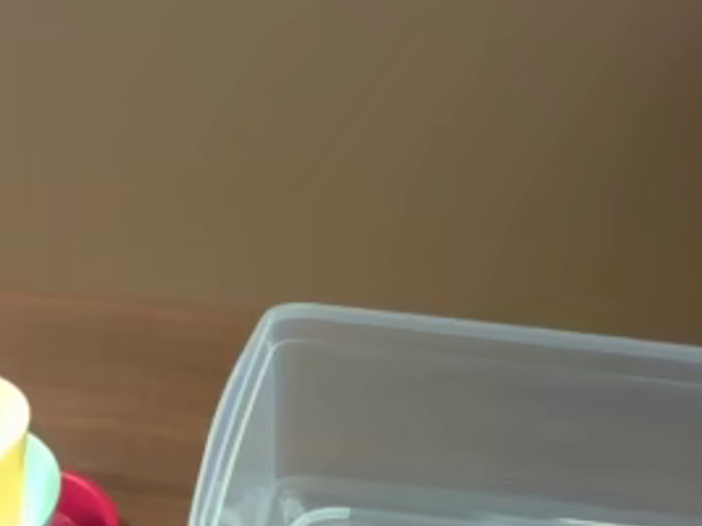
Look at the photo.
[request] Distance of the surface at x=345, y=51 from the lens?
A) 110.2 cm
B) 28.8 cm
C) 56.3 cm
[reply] C
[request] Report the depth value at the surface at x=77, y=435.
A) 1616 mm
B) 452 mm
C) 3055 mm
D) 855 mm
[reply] B
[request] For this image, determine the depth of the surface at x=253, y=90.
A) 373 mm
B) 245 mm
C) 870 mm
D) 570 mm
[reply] D
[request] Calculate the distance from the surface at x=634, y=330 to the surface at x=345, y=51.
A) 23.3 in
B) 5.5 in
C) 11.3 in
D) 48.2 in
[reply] C
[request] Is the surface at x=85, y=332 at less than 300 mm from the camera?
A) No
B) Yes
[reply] A
